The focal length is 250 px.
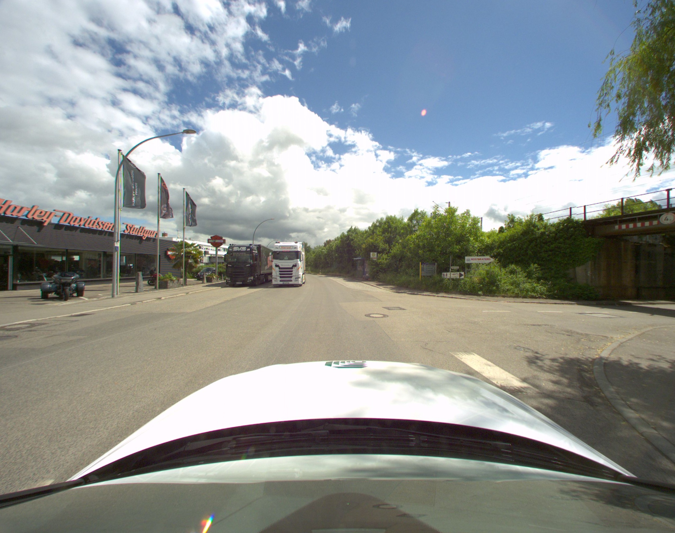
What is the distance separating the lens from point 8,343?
17.4ft

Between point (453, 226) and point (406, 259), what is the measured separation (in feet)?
20.5

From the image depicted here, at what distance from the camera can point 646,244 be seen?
1897 centimetres

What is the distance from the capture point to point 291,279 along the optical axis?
849 inches

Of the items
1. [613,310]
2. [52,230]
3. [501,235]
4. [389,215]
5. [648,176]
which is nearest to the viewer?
[648,176]

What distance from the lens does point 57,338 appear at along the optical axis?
576 cm

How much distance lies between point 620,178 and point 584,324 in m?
4.75

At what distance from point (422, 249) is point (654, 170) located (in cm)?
1675

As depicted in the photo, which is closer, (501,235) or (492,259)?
(492,259)

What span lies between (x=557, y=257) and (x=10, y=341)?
2692cm

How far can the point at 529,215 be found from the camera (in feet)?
67.2

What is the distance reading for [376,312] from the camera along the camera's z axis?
29.2 feet

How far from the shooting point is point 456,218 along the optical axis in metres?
20.9

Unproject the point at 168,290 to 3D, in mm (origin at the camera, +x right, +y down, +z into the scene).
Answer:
(-12012, 1766, 17456)

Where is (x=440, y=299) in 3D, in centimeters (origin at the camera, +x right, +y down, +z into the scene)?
(560, 193, 1437)

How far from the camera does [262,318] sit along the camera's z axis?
775 centimetres

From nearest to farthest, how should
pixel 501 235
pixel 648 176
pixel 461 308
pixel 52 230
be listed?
pixel 648 176
pixel 461 308
pixel 52 230
pixel 501 235

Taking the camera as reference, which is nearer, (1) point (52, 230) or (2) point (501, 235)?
(1) point (52, 230)

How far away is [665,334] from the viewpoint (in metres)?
6.95

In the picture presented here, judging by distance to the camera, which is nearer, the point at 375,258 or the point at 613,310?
the point at 613,310

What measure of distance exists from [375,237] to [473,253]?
12.8m

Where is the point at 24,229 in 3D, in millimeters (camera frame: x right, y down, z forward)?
(-19368, -2161, 15412)

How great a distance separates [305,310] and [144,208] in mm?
13173
